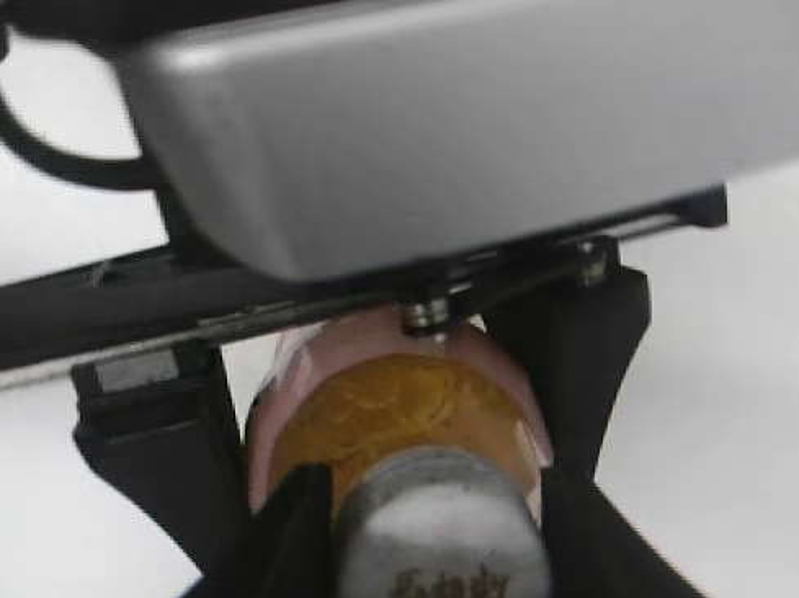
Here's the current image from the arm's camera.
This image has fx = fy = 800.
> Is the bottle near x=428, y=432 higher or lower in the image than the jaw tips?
Higher.
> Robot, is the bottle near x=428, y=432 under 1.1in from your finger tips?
Yep.
